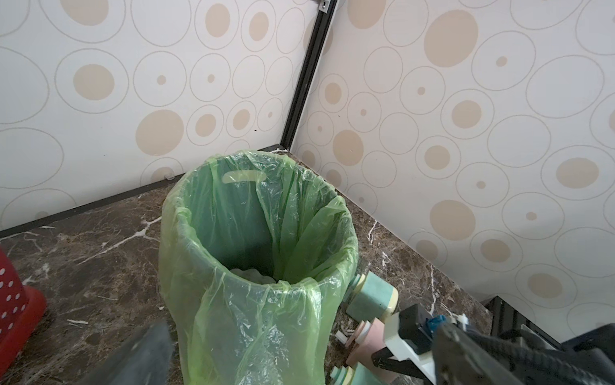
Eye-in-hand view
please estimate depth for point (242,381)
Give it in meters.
Estimated at 0.212 m.

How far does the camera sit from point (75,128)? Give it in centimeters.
About 44.6 cm from the camera.

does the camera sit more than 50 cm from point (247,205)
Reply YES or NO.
NO

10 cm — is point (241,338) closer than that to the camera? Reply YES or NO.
NO

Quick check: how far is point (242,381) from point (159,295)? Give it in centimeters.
Looks like 28.6 cm.

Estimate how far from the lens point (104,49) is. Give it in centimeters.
I'd estimate 41.5 cm.

